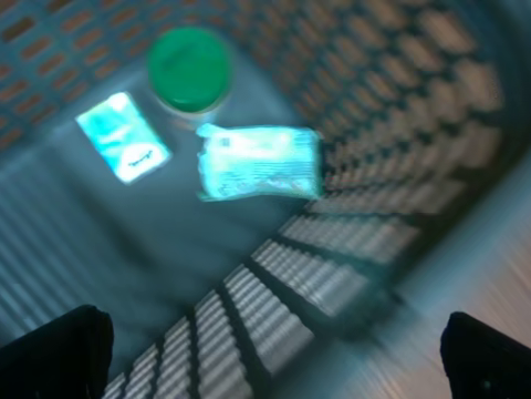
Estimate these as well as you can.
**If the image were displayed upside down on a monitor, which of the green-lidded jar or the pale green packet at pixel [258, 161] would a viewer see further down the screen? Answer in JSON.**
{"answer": "the green-lidded jar"}

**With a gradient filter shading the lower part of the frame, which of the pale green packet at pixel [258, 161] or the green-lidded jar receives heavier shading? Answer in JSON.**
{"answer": "the pale green packet"}

